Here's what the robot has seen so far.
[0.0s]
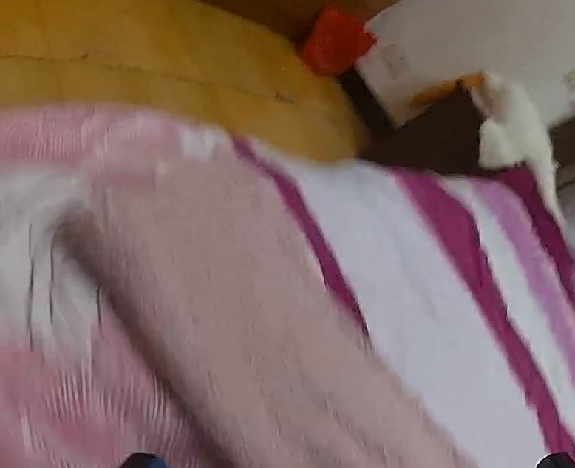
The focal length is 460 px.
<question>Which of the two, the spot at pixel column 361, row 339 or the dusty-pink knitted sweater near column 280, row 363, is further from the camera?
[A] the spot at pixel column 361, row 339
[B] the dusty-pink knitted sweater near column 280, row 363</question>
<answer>A</answer>
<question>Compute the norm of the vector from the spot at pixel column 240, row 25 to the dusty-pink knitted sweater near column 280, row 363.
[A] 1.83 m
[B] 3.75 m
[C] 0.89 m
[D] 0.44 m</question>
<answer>A</answer>
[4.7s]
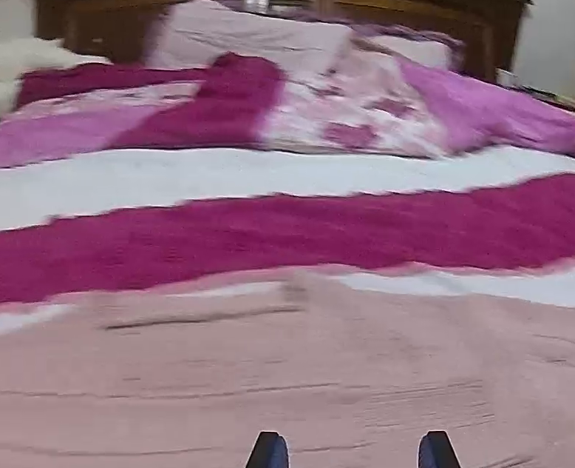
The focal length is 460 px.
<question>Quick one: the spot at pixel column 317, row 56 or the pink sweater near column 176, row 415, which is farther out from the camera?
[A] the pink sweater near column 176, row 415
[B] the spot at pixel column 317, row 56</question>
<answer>B</answer>
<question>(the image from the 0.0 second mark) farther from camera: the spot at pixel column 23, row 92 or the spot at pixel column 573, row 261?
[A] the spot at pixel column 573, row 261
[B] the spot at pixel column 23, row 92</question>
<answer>A</answer>
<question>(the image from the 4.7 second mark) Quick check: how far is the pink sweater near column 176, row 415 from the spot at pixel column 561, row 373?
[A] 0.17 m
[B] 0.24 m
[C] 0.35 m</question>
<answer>B</answer>
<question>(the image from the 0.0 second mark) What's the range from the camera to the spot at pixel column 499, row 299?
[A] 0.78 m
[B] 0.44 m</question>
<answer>B</answer>
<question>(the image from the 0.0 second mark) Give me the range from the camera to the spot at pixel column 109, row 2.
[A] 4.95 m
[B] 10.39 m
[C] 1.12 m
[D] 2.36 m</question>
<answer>C</answer>
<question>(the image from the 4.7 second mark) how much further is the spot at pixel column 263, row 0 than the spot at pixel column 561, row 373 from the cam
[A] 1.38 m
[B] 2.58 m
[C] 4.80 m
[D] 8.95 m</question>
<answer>A</answer>
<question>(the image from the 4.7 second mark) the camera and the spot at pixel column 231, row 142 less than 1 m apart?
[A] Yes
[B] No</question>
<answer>A</answer>
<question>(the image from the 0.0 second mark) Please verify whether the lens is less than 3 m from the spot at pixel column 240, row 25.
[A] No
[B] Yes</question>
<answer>B</answer>
